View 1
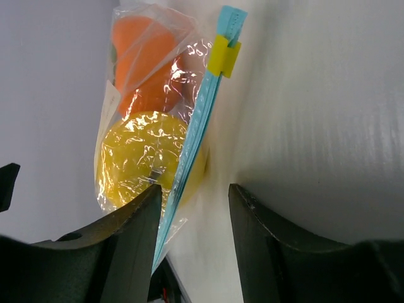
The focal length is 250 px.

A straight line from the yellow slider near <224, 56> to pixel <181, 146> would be 0.07 meters long.
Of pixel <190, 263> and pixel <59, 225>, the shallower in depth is pixel <190, 263>.
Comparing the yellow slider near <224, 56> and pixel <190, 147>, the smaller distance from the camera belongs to the yellow slider near <224, 56>.
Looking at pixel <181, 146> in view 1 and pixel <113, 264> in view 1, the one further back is pixel <181, 146> in view 1.
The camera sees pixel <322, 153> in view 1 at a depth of 0.09 meters.
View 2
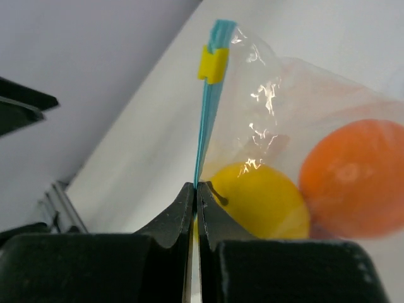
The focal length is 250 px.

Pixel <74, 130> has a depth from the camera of 0.70 meters.
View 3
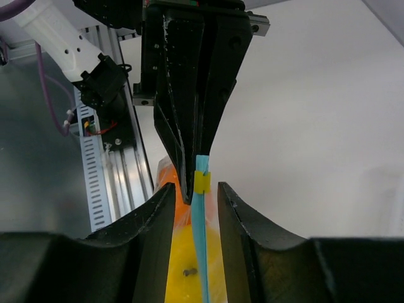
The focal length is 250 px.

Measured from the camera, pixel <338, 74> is 0.60 meters away.
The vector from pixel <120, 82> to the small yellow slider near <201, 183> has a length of 0.38 meters.
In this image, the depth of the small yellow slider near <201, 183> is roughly 0.17 meters.
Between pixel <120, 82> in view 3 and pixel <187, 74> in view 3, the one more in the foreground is pixel <187, 74> in view 3.
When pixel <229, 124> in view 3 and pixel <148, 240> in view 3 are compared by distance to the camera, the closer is pixel <148, 240> in view 3.
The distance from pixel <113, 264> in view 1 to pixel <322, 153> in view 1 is 0.08 meters.
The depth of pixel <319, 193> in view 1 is 0.09 meters.
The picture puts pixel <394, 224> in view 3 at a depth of 0.45 meters.
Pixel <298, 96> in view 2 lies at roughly 0.38 meters from the camera.
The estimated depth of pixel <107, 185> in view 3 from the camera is 0.50 meters.
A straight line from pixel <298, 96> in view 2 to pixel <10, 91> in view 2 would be 0.39 meters long.
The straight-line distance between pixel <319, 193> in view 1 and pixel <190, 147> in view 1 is 0.06 meters.
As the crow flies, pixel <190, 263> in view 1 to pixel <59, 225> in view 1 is 0.54 meters.
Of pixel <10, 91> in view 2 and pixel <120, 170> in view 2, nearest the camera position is pixel <10, 91> in view 2.
